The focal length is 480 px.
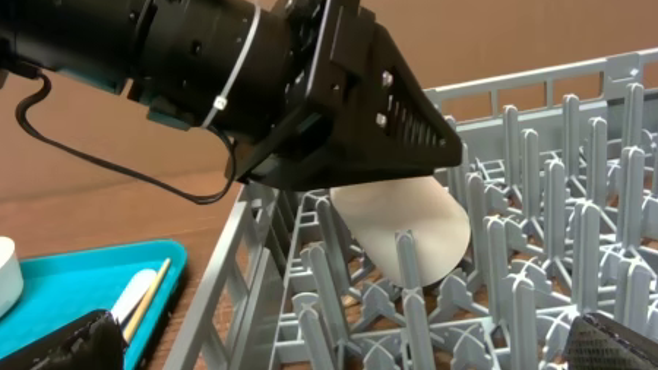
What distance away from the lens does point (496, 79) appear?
16.97 inches

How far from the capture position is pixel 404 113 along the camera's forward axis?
0.222 metres

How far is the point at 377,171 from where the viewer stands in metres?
0.226

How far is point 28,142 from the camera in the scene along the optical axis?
682mm

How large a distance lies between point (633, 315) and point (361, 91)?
176 mm

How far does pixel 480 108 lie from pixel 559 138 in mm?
83

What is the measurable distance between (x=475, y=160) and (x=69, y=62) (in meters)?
0.385

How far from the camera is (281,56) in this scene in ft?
0.612

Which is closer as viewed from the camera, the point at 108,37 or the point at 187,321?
the point at 108,37

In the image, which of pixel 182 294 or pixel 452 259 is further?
pixel 182 294

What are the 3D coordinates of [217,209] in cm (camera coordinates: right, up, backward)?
(-12.8, -2.8, -55.1)

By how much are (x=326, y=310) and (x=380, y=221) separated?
6.7 cm

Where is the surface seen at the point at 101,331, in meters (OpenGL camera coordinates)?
(-0.042, -0.027, -0.090)

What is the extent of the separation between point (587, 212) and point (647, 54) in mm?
230

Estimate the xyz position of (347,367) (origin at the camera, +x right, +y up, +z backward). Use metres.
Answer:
(0.012, -0.117, -0.308)

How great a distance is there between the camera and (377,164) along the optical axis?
0.203 meters

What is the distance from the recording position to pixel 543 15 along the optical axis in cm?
53.1

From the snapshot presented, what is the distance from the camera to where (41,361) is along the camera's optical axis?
0.242 ft

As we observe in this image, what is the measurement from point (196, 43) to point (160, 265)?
1.098 ft

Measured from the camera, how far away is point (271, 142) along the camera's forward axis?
0.193m

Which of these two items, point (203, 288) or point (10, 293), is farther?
point (10, 293)

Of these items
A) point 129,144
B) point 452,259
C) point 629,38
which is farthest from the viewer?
point 129,144

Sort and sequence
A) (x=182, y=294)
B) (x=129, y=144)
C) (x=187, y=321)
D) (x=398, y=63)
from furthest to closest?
(x=129, y=144) → (x=182, y=294) → (x=187, y=321) → (x=398, y=63)
